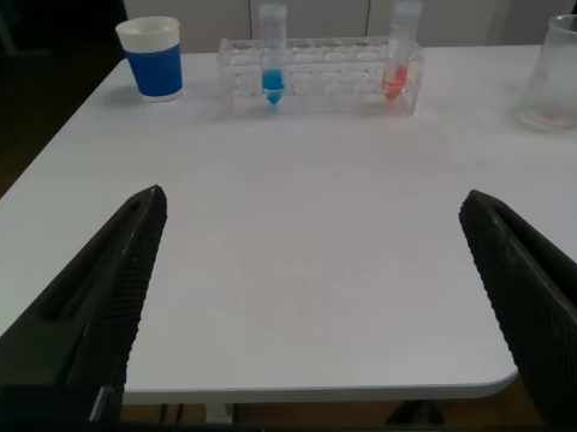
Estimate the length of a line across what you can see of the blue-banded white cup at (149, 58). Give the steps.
Actual size ≈ 6.4 cm
Edge pixels: (128, 60), (180, 57)
Apparent size = √((180 - 128)² + (60 - 57)²) = 52 px
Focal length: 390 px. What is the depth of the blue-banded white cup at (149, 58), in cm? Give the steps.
Depth = focal length × actual size / apparent size = 390 × 6.4 / 52 = 48.0 cm
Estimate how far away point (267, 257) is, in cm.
30.5
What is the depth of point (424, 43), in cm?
120.2
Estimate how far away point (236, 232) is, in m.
0.328
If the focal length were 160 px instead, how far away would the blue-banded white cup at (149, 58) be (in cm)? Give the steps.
Depth = focal length × actual size / apparent size = 160 × 6.4 / 52 = 19.7 cm
